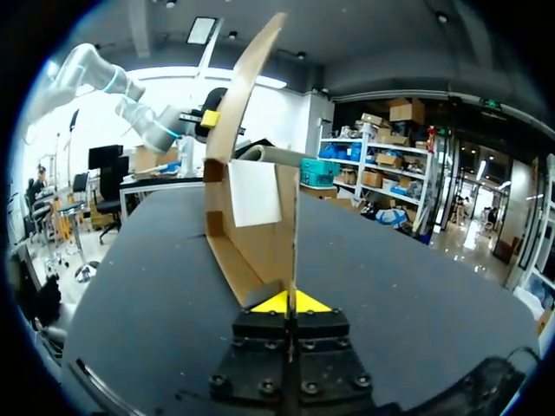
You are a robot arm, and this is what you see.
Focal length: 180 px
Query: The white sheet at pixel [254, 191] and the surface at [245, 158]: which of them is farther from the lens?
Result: surface at [245, 158]
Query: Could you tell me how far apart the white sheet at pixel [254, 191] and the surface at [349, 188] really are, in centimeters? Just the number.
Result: 324.0
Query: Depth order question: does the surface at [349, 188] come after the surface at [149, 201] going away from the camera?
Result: yep
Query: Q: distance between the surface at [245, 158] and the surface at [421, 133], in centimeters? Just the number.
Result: 243.1
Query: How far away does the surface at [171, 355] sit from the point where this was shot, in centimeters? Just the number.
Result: 9.4
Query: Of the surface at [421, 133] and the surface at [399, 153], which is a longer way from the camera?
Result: surface at [399, 153]
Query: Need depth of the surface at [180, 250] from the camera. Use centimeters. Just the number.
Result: 25.2
